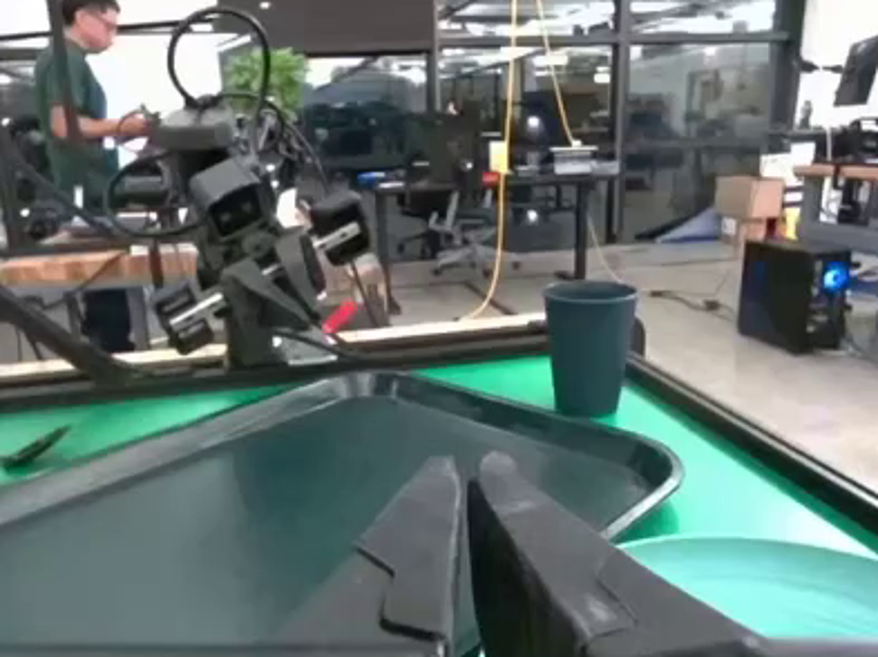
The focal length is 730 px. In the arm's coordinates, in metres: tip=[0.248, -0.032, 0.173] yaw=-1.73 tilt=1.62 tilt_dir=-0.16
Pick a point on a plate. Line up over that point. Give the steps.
Plate: pixel (800, 591)
Spot straight below the gripper: below the picture
Offset right in the picture ≈ 0.183 m
Offset up in the picture ≈ 0.217 m
Picture right, in the arm's axes = (cos(yaw), sin(yaw)) = (cos(-1.73), sin(-1.73)) = (-0.159, -0.987)
Picture up, in the arm's axes = (-sin(yaw), cos(yaw)) = (0.987, -0.159)
Move = offset right × picture right + offset up × picture up = 0.183 × (-0.159, -0.987) + 0.217 × (0.987, -0.159) = (0.185, -0.215) m
Target = tip + move = (0.248, -0.032) + (0.185, -0.215) = (0.433, -0.247) m
Length of the move = √(0.185² + (-0.215)²) = 0.284 m
Lined up before moving (within 0.02 m)? 0.284 ≥ 0.02, so no
